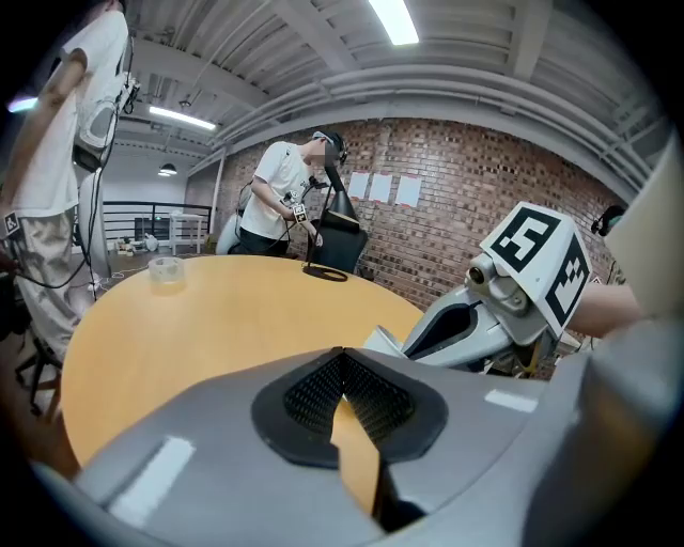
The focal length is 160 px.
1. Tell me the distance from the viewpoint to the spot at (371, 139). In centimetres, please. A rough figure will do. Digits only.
158
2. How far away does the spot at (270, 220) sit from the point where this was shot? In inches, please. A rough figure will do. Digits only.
39
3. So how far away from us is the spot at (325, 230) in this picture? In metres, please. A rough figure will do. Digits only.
1.37
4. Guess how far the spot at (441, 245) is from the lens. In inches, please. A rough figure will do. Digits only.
55
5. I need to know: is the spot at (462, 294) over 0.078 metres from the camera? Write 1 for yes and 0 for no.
1
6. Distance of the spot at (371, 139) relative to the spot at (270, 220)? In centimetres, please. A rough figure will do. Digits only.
159
